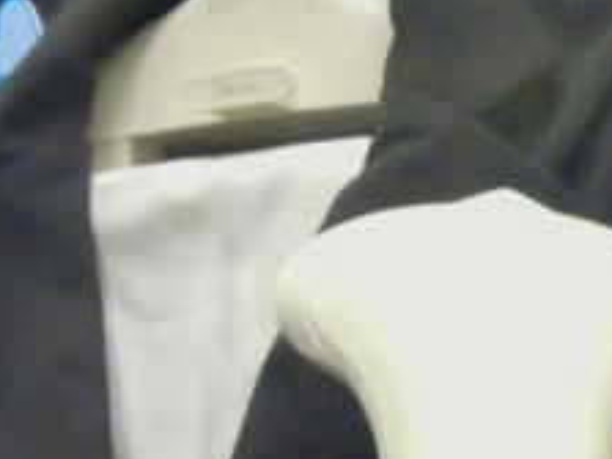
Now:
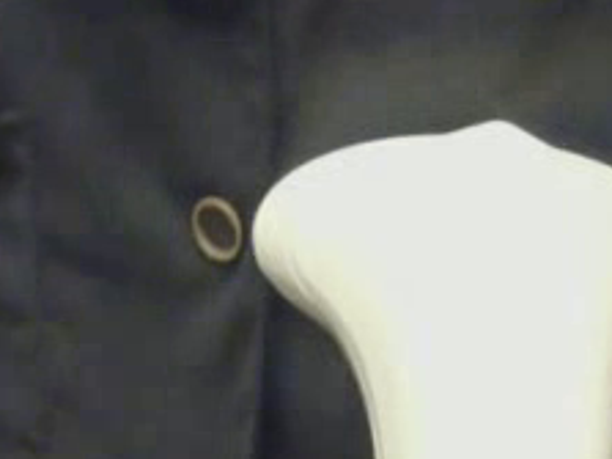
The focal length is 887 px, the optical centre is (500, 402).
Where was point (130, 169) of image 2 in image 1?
out of view
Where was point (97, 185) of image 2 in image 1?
out of view
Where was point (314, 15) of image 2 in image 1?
out of view
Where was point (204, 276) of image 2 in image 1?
out of view
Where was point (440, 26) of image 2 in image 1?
out of view
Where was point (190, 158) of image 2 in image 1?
out of view
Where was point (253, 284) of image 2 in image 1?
out of view
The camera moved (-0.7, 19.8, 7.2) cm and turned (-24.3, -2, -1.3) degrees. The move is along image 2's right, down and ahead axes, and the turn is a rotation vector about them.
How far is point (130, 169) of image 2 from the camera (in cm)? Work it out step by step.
Match in image 1: out of view, so can't triangulate
Estimated depth ≈ 28.4 cm
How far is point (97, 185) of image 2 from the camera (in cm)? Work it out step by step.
Match in image 1: out of view, so can't triangulate
Estimated depth ≈ 28.9 cm
